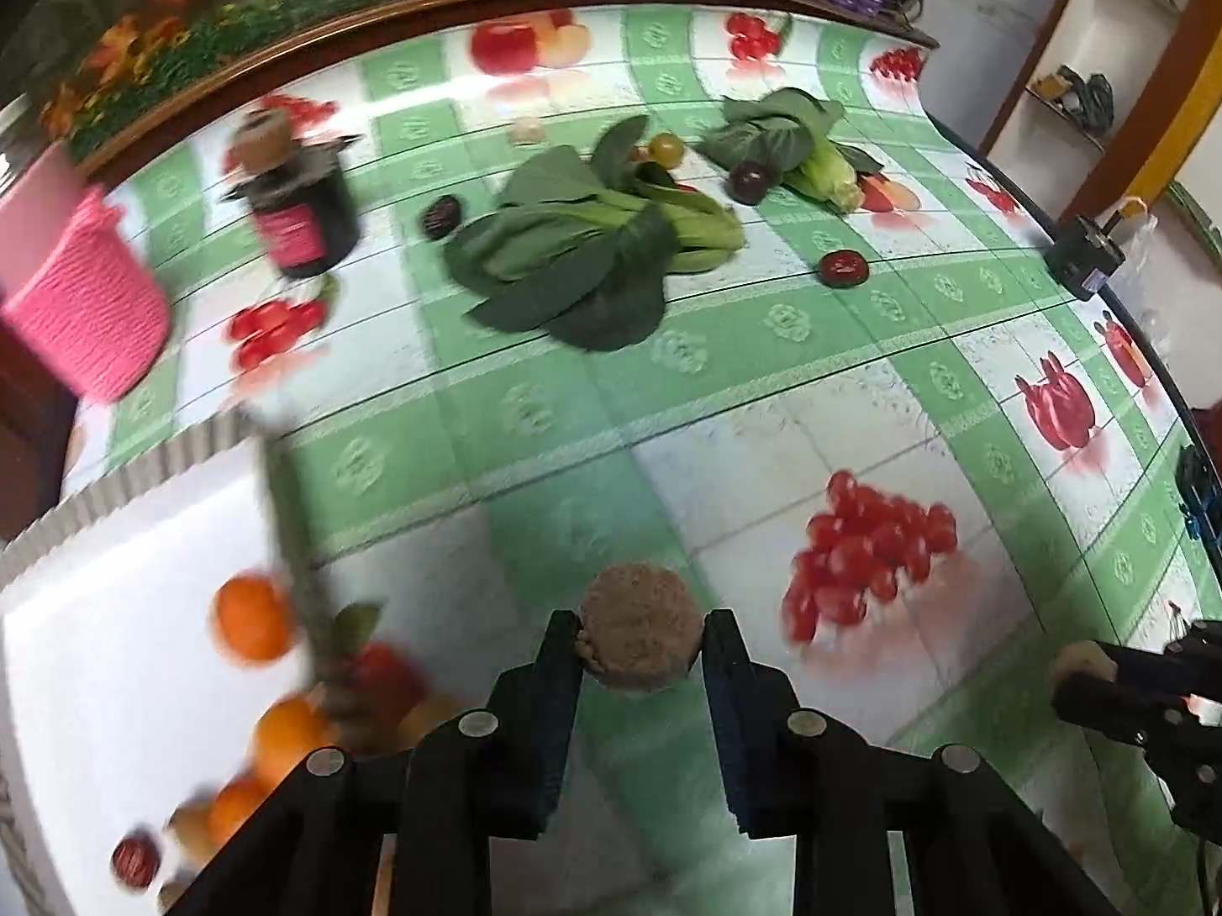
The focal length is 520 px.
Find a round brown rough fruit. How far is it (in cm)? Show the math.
Location: (639, 634)
Endpoints: (631, 691), (649, 561)
Size in pixels = √((649 - 631)² + (691 - 561)²) = 131 px
Physical size ≈ 2.9 cm
Depth = focal length · physical size / size in pixels = 520 · 2.9 / 131 = 11.5 cm
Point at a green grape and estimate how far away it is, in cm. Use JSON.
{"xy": [666, 146], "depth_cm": 25.8}
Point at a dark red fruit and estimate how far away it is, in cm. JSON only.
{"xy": [842, 267], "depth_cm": 23.0}
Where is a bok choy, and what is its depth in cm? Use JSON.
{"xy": [821, 163], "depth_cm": 25.1}
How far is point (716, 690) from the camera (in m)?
0.09
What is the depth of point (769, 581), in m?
0.17
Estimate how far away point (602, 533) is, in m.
0.17
